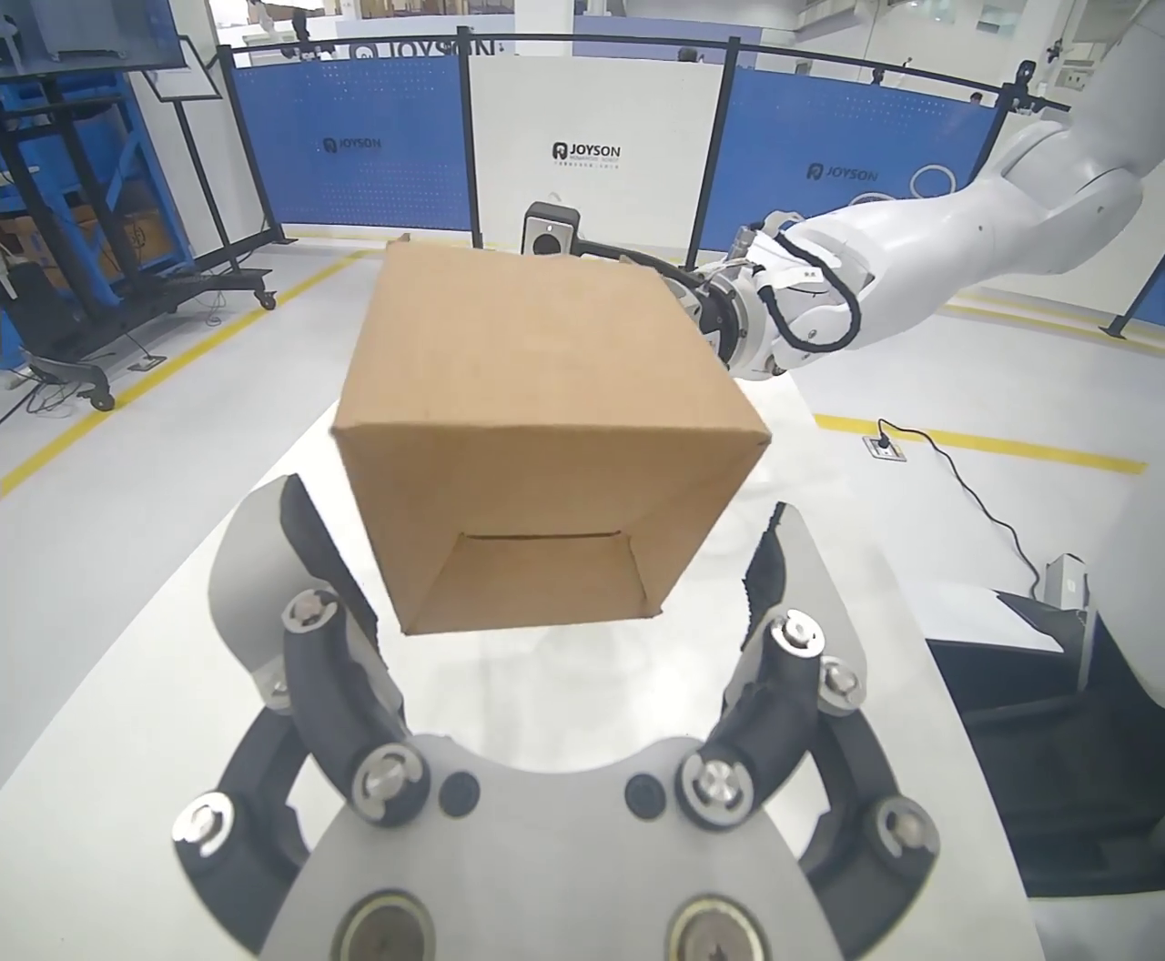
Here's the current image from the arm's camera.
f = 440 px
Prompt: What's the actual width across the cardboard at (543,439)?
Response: 8.1 cm.

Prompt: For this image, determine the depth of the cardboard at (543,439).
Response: 7.8 cm.

